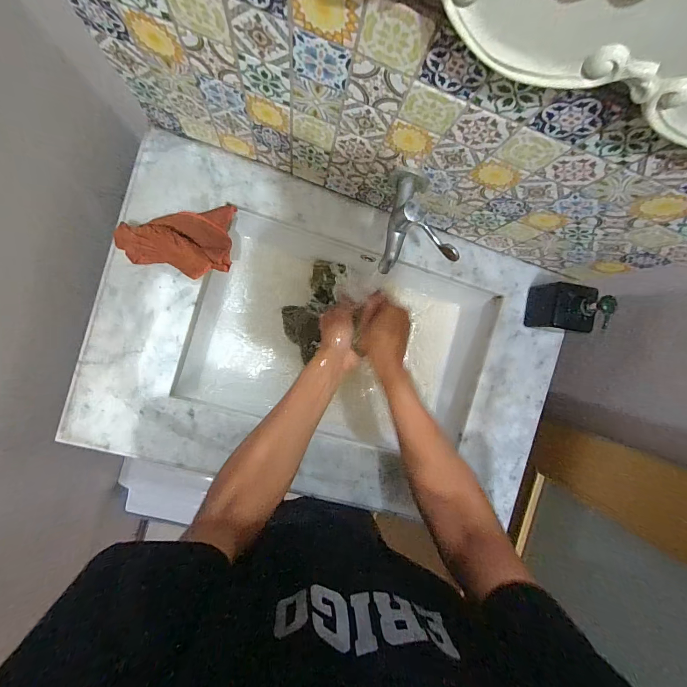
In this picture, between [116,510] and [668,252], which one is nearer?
[668,252]

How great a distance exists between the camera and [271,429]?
0.414 metres

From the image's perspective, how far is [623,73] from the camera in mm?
197

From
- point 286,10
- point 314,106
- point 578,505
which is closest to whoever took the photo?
point 286,10

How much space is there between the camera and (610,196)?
337 mm

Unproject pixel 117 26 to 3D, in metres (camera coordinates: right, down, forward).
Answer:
(-0.204, -0.285, 0.310)

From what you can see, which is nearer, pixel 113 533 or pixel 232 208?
pixel 232 208

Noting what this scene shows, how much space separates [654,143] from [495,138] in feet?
0.373

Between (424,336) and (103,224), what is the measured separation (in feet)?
1.874

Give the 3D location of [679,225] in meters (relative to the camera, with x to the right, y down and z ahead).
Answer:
(0.341, -0.120, 0.349)

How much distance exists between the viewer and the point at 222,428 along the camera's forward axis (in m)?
0.501

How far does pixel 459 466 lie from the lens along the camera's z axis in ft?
1.401

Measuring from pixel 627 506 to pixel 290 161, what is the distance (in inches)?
27.52

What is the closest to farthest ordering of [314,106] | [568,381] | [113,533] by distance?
[314,106]
[568,381]
[113,533]

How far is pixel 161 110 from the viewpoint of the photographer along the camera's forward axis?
1.407 ft

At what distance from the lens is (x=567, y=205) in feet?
1.216

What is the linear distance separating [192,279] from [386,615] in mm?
448

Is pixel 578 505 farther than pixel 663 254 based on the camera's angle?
Yes

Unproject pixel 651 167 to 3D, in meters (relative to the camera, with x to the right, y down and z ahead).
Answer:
(0.254, -0.145, 0.283)

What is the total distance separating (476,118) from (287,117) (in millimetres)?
196

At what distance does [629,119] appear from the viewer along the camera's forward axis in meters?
0.245

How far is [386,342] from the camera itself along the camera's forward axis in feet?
1.606

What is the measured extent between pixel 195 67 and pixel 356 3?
190 millimetres
